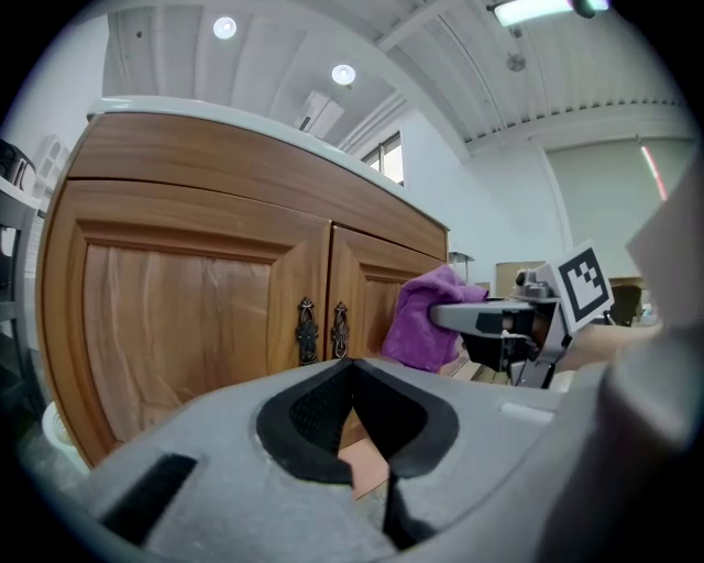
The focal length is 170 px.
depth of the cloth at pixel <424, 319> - 7 inches
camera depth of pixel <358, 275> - 7 inches
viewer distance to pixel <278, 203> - 5 inches
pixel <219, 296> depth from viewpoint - 4 inches
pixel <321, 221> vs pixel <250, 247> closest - pixel <250, 247>
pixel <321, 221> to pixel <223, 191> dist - 4 inches
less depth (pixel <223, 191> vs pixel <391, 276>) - pixel <223, 191>
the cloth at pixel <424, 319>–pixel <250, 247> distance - 7 inches
